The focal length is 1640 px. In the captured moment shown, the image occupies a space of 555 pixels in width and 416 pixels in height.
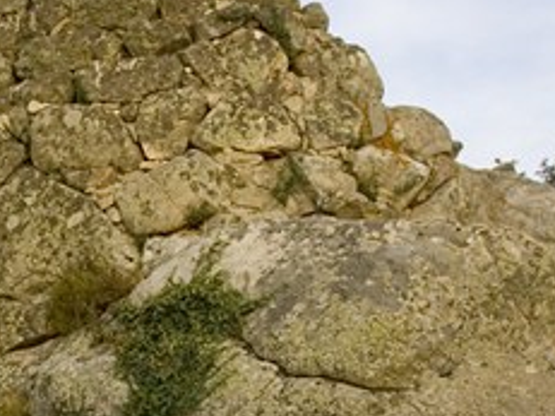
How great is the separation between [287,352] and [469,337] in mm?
921

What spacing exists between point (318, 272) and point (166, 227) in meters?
1.78

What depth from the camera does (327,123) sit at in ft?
36.1

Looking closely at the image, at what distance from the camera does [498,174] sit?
13561 mm

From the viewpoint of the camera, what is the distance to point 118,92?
426 inches

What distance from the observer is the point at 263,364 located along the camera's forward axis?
8.53m

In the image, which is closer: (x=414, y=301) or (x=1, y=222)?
(x=414, y=301)

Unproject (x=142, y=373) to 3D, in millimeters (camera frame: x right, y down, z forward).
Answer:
(-709, 885, 8754)

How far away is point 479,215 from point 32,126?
125 inches

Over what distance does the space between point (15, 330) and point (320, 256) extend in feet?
7.79

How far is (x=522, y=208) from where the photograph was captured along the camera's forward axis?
498 inches

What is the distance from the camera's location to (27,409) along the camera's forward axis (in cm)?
932

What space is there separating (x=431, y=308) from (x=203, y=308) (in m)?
1.23

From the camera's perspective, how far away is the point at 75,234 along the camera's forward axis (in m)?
10.4

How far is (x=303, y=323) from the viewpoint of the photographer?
8638 mm

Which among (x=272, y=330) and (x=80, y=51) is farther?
(x=80, y=51)

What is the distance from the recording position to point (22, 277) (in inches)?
412

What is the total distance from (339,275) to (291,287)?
26 centimetres

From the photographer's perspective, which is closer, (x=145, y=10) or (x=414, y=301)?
(x=414, y=301)

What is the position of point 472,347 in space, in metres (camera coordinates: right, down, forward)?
(0.97, 0.71, 8.59)

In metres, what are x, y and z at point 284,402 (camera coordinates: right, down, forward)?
(0.03, 0.96, 8.18)
